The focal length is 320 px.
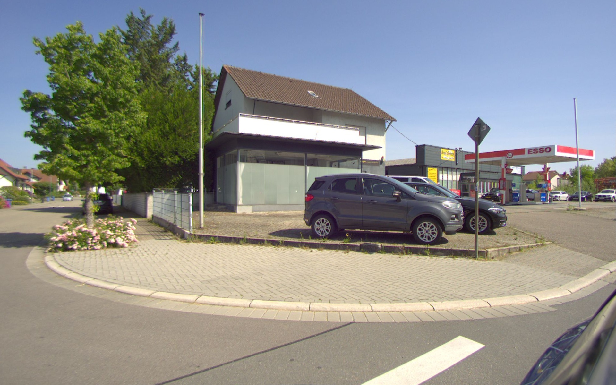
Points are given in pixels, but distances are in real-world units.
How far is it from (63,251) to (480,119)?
398 inches

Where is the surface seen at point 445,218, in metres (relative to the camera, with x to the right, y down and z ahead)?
(3.16, 0.63, 7.09)

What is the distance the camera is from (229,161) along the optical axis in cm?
1941

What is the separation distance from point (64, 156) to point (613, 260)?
502 inches

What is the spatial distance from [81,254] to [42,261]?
739 millimetres

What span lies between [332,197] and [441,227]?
260 cm

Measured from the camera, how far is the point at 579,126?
67.4ft

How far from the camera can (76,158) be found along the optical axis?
27.8 ft

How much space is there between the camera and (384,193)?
8.98 m

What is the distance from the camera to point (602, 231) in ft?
33.5

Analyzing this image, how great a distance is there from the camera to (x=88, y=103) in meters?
8.62

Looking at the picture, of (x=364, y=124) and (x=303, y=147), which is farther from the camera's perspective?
(x=364, y=124)

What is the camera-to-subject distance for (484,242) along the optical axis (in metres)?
7.54

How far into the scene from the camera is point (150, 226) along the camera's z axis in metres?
13.4

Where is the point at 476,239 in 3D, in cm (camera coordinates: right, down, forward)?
(421, 120, 778)

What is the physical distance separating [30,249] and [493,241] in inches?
469

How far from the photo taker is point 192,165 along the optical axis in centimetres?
1867

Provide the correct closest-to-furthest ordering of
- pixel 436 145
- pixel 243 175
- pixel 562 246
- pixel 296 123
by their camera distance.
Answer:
pixel 562 246
pixel 243 175
pixel 296 123
pixel 436 145

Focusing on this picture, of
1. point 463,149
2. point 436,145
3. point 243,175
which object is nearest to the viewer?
point 243,175

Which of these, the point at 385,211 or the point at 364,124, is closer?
the point at 385,211

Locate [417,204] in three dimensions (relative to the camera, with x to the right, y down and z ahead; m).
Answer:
(2.61, 0.34, 7.33)

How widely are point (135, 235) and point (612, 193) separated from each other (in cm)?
5451

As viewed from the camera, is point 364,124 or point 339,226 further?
point 364,124
